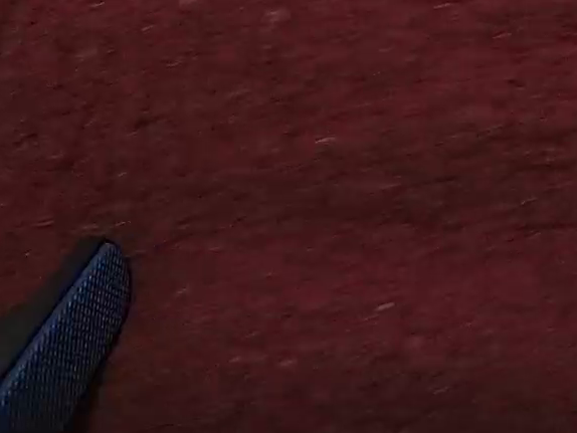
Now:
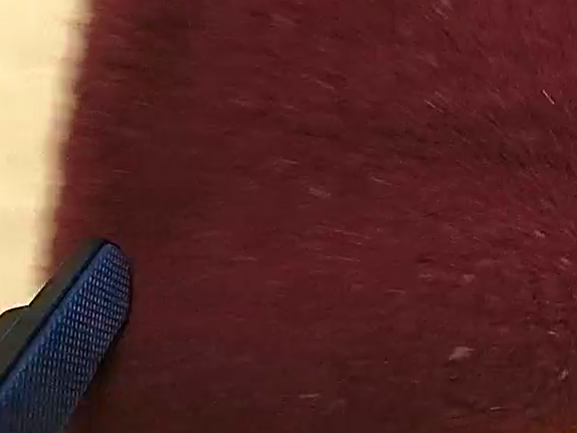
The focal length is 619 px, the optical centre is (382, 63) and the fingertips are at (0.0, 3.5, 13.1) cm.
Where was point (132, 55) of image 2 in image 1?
out of view
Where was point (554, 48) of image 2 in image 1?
[414, 68]
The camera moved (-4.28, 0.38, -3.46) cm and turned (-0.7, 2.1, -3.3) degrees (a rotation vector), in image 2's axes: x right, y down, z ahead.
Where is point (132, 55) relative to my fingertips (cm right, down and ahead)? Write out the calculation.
In image 1: out of view, so can't triangulate
Depth by eye ≈ 14.2 cm
Right of the camera ≈ -6.1 cm
Down from the camera ≈ -0.2 cm
From the fingertips = (right, down, depth) - fingertips = (-6.1, -0.2, 14.2) - (0.0, 3.5, 13.1) = (-6.1, -3.7, 1.1) cm
Would closing now pinch that exact spot? no
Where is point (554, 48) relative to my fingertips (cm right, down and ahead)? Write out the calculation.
In image 1: (414, 68)
Lens distortion: small
Corrected for the turn = (414, 68) rotated by (0.7, -2.1, 3.3) degrees = (391, 62)
Shift in x = 391 - 554 = -163 px
Pixels from centre = 391 - 382 = 9 px
Depth = (focal length * move right - pixels from centre * move ahead) / shift = (619 * (-4.28) - 9 * (-3.46)) / (-163) = (-2649.32 - (-31.14)) / (-163) = -2618.18 / (-163) = 16.1 cm
Right of the camera = (x - centre x) * depth / focal length = (554 - 382) * 16.1 / 619 = 4.5 cm
Down from the camera = (y - centre y) * depth / focal length = (48 - 63) * 16.1 / 619 = -0.4 cm
From the fingertips = (right, down, depth) - fingertips = (4.5, -0.4, 16.1) - (0.0, 3.5, 13.1) = (4.5, -3.9, 3.0) cm
Would closing now pinch that exact spot? no
